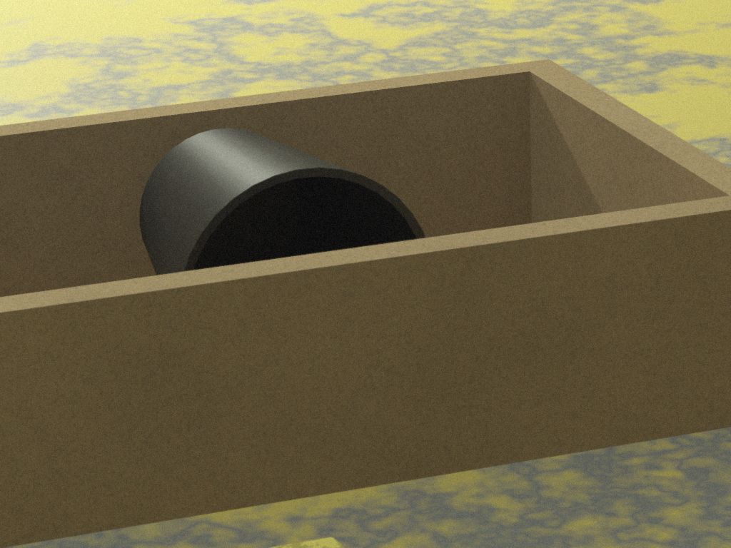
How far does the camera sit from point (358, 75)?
4.453 ft

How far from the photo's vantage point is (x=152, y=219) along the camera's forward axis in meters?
0.966

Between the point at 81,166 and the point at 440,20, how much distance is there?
1.544 ft

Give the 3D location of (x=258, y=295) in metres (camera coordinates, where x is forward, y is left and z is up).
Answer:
(0.850, 0.033, -0.007)

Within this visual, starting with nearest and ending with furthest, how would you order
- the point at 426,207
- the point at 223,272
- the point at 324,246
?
1. the point at 223,272
2. the point at 324,246
3. the point at 426,207

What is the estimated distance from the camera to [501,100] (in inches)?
41.89

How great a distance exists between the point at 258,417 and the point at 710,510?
0.464 feet

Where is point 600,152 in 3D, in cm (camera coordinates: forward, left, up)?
(100.8, -8.5, 4.4)

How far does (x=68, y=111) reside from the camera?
1.312 metres

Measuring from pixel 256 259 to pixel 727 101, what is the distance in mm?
356

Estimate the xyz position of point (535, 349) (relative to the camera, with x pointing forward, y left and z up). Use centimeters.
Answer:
(88.7, -5.4, -2.4)

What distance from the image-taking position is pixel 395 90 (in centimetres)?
104.9

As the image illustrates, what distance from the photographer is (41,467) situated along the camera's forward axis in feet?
2.769

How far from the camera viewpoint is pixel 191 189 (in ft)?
3.070

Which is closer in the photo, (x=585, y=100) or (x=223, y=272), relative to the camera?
(x=223, y=272)

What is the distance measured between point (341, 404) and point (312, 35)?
0.588 m

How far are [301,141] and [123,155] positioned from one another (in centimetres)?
6.8

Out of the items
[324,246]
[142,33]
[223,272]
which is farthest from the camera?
[142,33]

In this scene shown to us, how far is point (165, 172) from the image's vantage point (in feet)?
3.203

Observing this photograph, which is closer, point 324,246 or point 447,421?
point 447,421

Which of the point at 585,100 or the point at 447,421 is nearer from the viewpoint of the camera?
the point at 447,421

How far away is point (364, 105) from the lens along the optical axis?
1.046 meters
